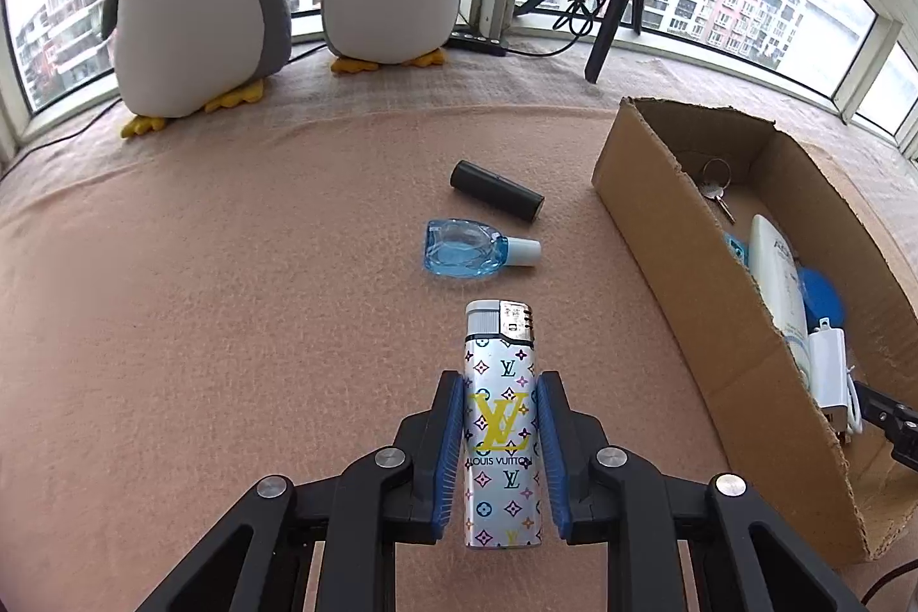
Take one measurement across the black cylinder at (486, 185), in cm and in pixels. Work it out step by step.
Physical size ~ 5.2 cm
Edge pixels: (453, 170), (538, 210)
Apparent size = sqrt((538 - 453)**2 + (210 - 170)**2) = 94 px
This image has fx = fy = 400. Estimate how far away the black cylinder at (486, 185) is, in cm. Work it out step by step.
Distance from the camera = focal length * physical size / apparent size = 400 * 5.2 / 94 = 22.1 cm
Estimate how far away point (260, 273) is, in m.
0.166
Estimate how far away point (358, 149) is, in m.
0.227
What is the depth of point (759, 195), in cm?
26.5
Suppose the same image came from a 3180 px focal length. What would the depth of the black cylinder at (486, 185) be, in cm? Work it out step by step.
Distance from the camera = focal length * physical size / apparent size = 3180 * 5.2 / 94 = 175.9 cm
